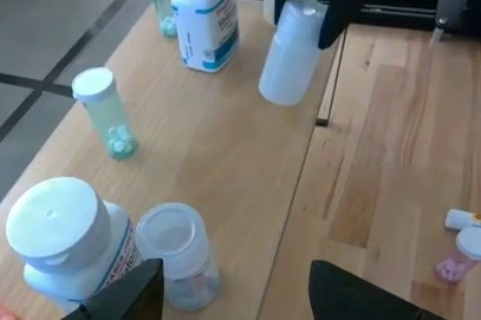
Would cropping away the right half of the photo leave the pink medicine bottle at <475, 242> in it?
no
To drag the white-lidded jar at <171, 232> away from the pink medicine bottle at <475, 242>, should I pull it leftward in the picture?
yes
Suppose you skip the white-lidded jar at <171, 232> except when it is farther from the camera than the pink medicine bottle at <475, 242>. Do you skip the white-lidded jar at <171, 232>?
yes
